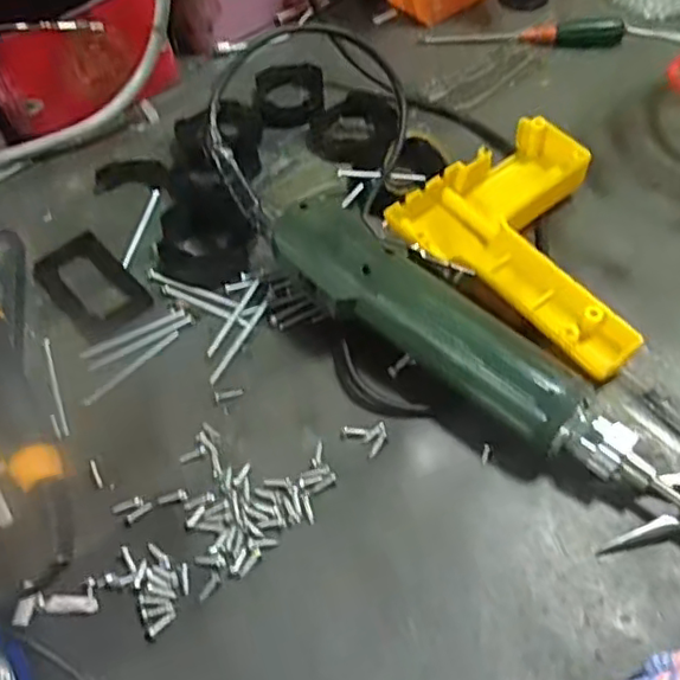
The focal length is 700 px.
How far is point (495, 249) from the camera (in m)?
0.379
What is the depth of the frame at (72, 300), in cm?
42.1
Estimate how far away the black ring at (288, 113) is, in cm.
49.7
